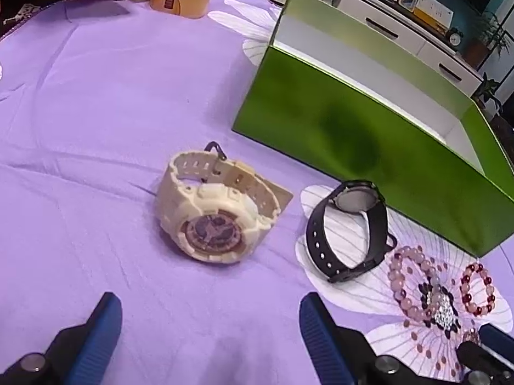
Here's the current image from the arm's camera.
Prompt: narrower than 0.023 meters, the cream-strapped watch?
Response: Nope.

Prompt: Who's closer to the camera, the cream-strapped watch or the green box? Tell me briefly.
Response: the cream-strapped watch

